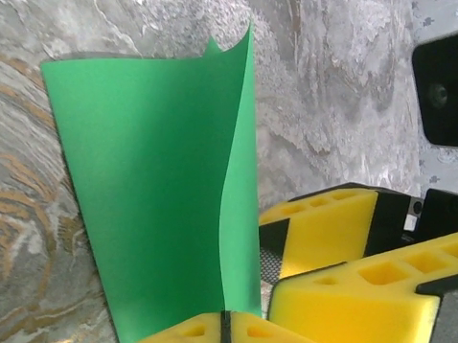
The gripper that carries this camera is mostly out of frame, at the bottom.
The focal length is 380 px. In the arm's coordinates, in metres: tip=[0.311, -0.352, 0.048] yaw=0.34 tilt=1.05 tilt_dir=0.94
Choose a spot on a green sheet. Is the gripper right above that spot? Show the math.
Green sheet: pixel (158, 131)
Where the gripper would land: (154, 320)
Offset right in the picture ≈ 0.001 m
Offset up in the picture ≈ 0.055 m
Picture right, in the arm's axes = (cos(yaw), sin(yaw)) = (cos(0.34), sin(0.34)) = (0.943, 0.333)
Picture up, in the arm's axes = (-sin(yaw), cos(yaw)) = (-0.333, 0.943)
Move = offset right · picture right + offset up · picture up = 0.001 · (0.943, 0.333) + 0.055 · (-0.333, 0.943) = (-0.017, 0.052) m
Target = tip + move = (0.311, -0.352) + (-0.017, 0.052) = (0.294, -0.300) m
Distance to move = √((-0.017)² + 0.052²) = 0.055 m
Lined up (within 0.02 m)? 0.055 ≥ 0.02, so no
